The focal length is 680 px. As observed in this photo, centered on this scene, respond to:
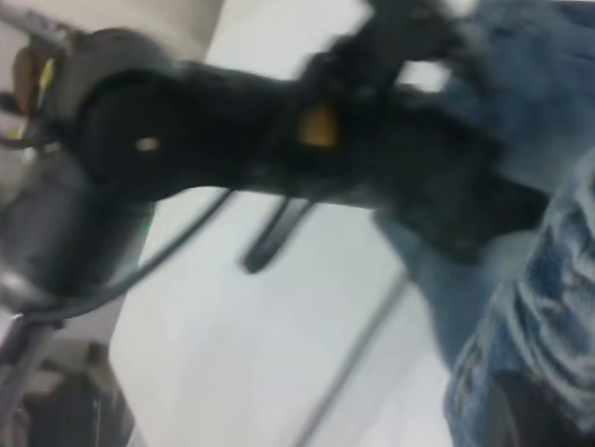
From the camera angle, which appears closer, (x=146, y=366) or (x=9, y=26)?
(x=146, y=366)

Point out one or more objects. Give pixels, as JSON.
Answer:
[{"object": "puckered waistband", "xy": [591, 296]}]

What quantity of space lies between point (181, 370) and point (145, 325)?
0.464 feet

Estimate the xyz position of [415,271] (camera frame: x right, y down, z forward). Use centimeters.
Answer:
(7.9, 3.2, 45.7)

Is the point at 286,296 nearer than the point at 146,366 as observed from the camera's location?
Yes

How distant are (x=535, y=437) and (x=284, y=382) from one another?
20.13 inches

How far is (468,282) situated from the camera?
0.400 m

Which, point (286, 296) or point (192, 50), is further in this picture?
point (192, 50)

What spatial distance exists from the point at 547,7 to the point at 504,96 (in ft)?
0.186

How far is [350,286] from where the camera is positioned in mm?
540

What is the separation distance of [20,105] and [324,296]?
2106 millimetres

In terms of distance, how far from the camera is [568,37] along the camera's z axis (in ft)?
1.280

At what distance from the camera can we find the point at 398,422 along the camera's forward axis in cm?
46.7

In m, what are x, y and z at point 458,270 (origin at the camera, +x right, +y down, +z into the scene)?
(0.096, 0.028, 0.410)

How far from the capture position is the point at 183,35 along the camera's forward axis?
0.959m

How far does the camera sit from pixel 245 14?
83.7 centimetres

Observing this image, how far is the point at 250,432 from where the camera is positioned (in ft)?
2.026

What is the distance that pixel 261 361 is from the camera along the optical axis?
62.8 centimetres
